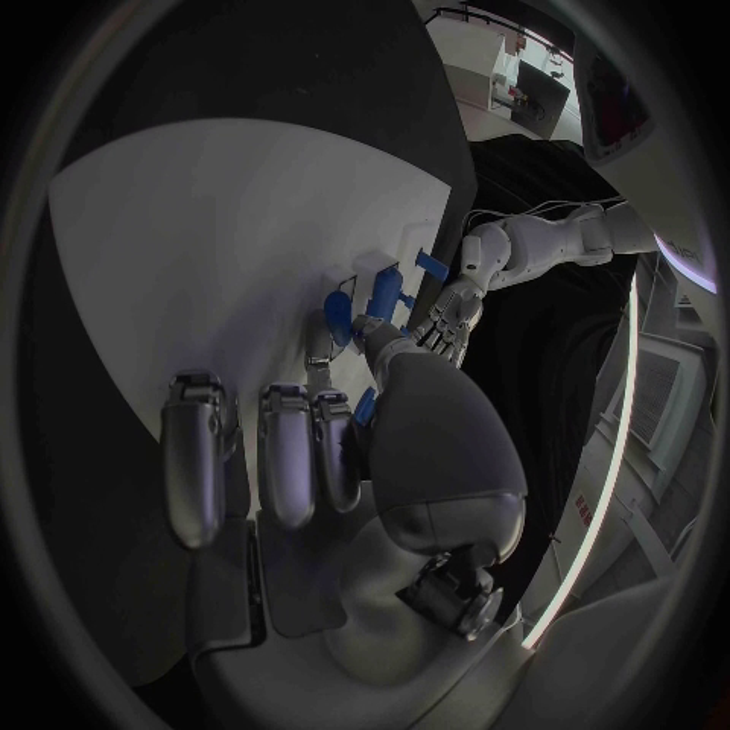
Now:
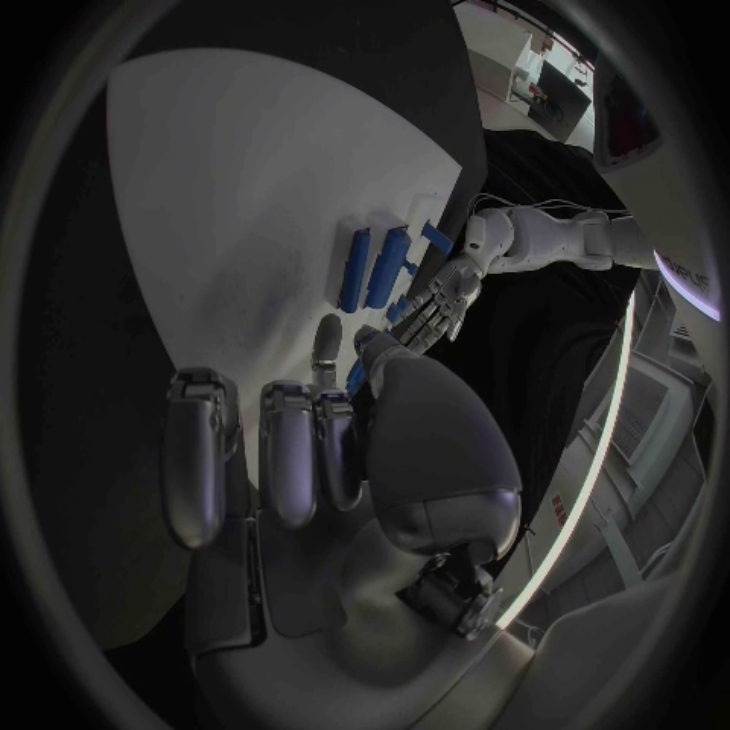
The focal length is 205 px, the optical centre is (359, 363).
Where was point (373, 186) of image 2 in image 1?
[356, 228]
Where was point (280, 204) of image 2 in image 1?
[252, 272]
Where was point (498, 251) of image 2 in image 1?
[496, 267]
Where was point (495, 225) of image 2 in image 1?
[490, 241]
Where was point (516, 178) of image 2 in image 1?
[505, 186]
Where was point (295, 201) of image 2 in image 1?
[269, 265]
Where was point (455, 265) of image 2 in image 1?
[454, 289]
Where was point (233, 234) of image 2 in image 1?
[204, 315]
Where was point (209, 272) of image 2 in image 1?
[184, 357]
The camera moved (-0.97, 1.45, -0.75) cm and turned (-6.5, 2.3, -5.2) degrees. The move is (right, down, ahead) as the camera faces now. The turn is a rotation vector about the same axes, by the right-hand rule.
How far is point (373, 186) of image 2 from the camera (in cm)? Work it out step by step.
Match in image 1: (356, 228)
Lens distortion: too large to triangulate
Estimated depth ≈ 12.7 cm
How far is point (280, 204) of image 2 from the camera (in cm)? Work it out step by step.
Match in image 1: (252, 272)
Lens distortion: too large to triangulate
Estimated depth ≈ 8.0 cm
